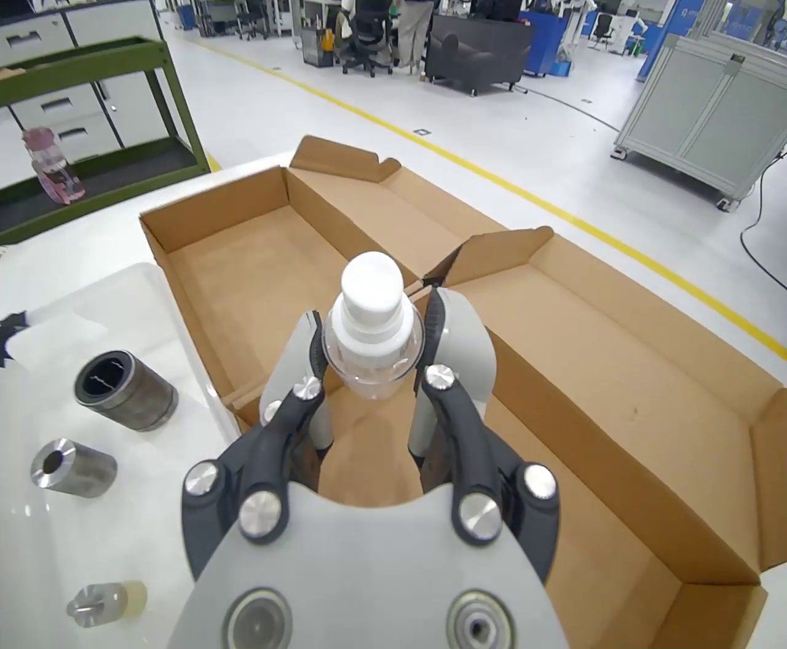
object width the black sleeve at pixel (125, 391) (centimetres) = 5.2
the black sleeve at pixel (125, 391) distance from lens (centimetres) = 22.6
the black sleeve at pixel (125, 391) major axis length (centimetres) = 8.2
the metal cylinder at pixel (73, 468) camera range (centimetres) = 20.7
